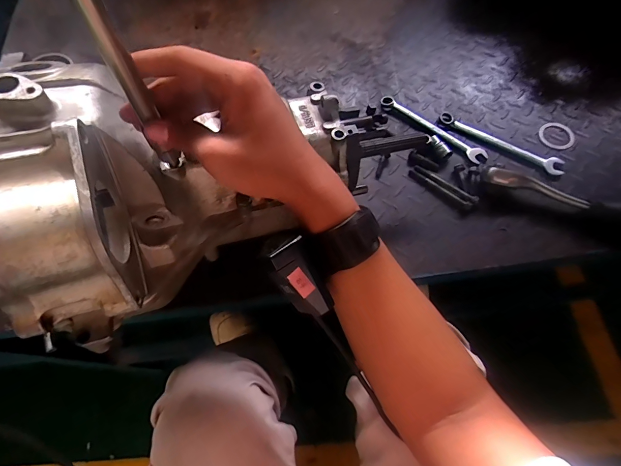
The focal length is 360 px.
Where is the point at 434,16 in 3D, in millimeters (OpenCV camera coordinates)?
(228, -401, 656)

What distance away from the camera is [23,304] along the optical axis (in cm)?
25.2

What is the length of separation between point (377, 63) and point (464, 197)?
29.0 cm

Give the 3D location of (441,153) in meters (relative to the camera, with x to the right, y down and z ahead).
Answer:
(0.197, -0.120, 0.534)

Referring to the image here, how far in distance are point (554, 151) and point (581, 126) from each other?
0.08 m

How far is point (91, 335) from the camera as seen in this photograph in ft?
0.97

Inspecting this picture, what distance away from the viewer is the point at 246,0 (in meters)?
0.69

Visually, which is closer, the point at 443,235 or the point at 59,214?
the point at 59,214

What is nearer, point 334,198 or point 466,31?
point 334,198

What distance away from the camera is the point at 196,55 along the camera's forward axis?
23.5 centimetres

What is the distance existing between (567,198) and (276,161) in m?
0.42

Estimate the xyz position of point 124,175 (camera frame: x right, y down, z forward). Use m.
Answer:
(-0.154, -0.048, 0.295)

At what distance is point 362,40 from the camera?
0.64m

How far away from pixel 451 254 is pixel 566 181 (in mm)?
221

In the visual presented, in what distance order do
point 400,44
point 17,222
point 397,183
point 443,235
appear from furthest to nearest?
1. point 400,44
2. point 397,183
3. point 443,235
4. point 17,222

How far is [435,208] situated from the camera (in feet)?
1.68

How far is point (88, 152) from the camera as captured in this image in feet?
0.80

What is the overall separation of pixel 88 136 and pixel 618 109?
2.306 feet

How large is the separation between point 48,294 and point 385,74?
57.5cm

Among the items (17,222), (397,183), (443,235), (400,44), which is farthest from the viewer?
(400,44)

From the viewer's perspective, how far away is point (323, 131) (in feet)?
1.17

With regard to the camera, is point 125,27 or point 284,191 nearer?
point 284,191

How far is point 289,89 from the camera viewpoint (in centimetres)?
61.1
